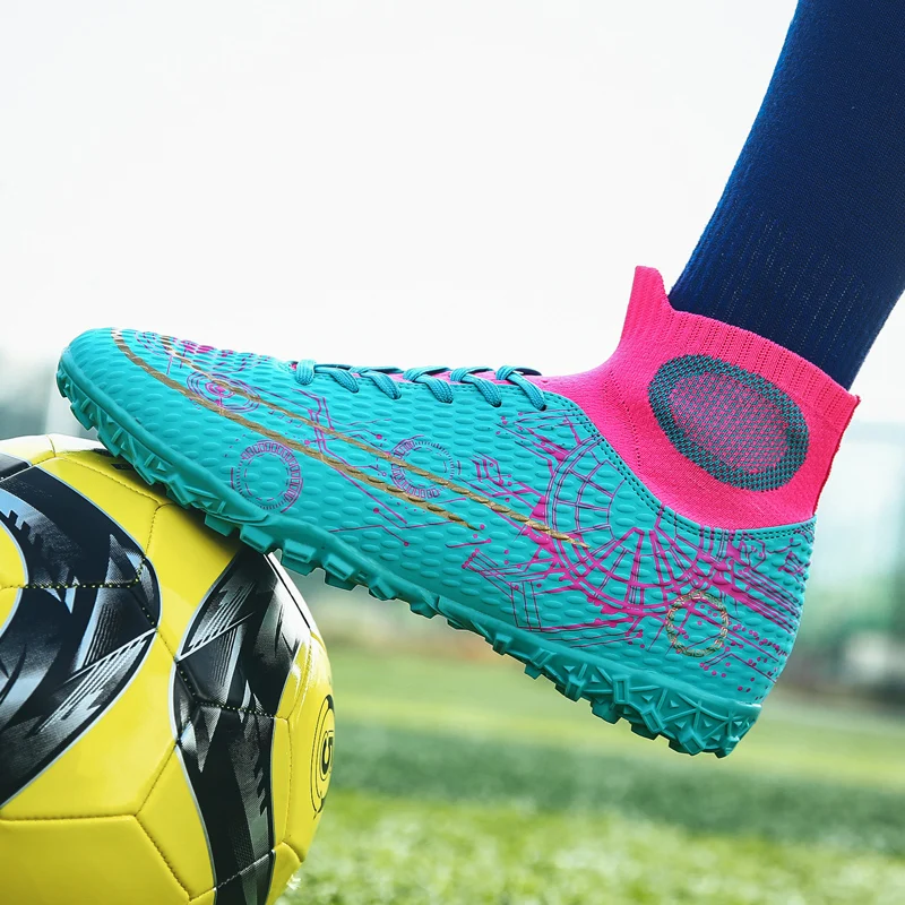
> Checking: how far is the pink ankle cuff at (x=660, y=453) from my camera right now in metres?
0.596 m
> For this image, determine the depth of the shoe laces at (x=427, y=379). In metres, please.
0.616 m
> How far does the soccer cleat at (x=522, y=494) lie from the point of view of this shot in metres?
0.588 m
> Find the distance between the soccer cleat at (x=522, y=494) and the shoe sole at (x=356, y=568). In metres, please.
0.065 m
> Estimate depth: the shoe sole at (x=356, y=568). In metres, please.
0.578 m
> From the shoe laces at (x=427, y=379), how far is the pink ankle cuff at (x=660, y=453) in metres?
0.092 m
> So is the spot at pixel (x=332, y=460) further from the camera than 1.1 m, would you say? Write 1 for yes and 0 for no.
0
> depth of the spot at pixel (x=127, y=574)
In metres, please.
0.578 m
